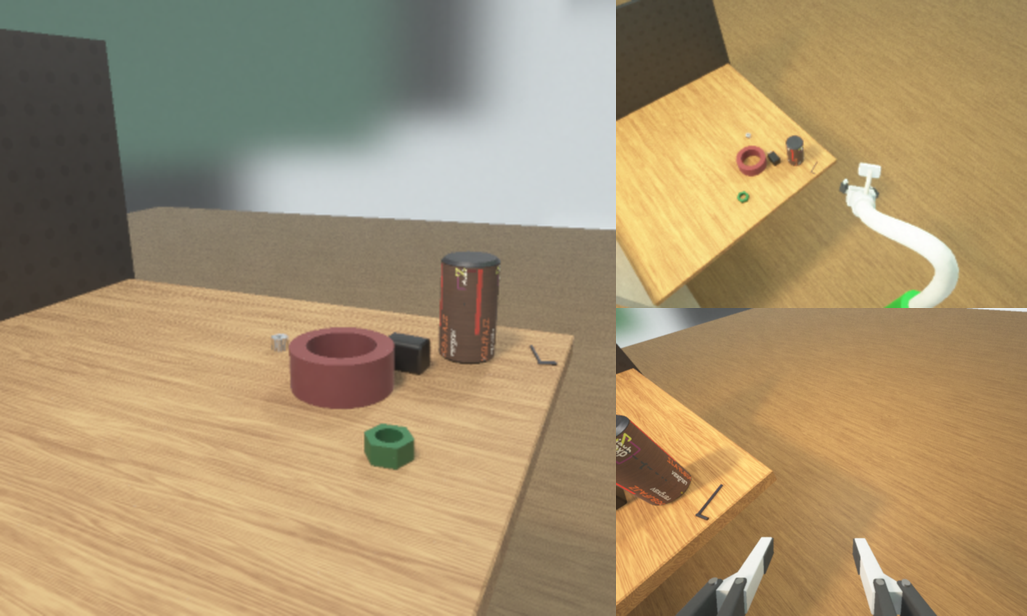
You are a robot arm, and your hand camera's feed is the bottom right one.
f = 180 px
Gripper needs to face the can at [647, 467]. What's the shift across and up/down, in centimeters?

21.2 cm left, 5.6 cm up

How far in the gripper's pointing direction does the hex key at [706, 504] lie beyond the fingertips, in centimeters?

~11.0 cm

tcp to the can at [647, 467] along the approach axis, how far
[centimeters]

~8.0 cm

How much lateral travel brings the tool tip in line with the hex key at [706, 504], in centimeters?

16.0 cm left

